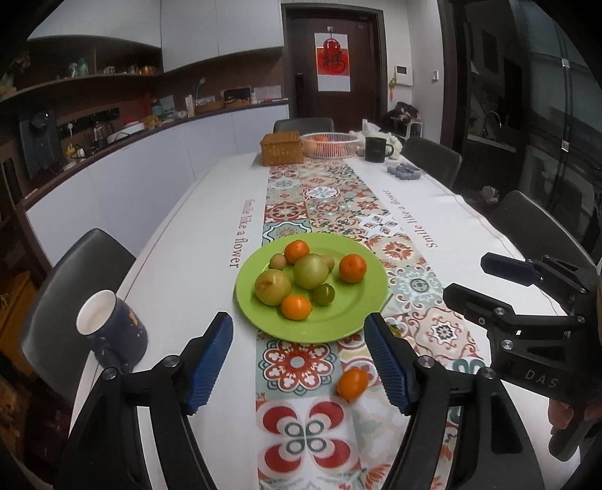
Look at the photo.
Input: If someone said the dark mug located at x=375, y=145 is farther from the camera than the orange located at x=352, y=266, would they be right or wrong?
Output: right
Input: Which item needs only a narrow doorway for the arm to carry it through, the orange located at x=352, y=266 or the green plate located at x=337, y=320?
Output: the orange
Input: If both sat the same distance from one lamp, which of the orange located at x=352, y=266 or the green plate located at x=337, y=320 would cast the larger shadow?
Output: the green plate
